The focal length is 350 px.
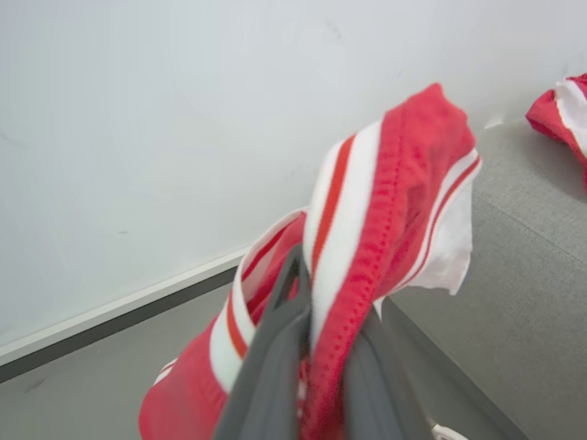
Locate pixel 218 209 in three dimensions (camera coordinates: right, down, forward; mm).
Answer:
(-126, -17, 599)

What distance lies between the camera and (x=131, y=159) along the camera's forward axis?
473 mm

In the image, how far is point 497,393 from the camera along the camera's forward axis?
1.368 ft

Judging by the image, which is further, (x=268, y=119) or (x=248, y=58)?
(x=268, y=119)

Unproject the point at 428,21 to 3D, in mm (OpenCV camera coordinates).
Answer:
(237, -351, 601)

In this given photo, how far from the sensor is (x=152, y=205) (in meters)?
0.53

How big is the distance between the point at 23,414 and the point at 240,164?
0.50m

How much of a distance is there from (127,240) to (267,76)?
32.0 centimetres

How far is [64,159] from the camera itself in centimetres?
42.9

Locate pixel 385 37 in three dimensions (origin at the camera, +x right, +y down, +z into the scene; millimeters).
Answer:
(153, -304, 574)

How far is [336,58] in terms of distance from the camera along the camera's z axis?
548 millimetres

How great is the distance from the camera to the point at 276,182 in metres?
0.63

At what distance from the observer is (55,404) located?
0.53 m

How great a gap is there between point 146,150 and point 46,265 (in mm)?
216

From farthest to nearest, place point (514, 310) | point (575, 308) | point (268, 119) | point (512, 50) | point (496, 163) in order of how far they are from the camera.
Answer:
1. point (512, 50)
2. point (268, 119)
3. point (496, 163)
4. point (514, 310)
5. point (575, 308)

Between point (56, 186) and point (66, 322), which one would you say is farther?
point (66, 322)

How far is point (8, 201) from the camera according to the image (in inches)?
16.61

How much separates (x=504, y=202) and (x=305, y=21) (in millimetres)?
356

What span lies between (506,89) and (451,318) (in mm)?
708

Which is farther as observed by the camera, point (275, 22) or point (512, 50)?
point (512, 50)

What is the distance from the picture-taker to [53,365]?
0.58m

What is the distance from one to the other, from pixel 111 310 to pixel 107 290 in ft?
0.12

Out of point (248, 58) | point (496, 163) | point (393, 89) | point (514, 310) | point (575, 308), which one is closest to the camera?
point (575, 308)
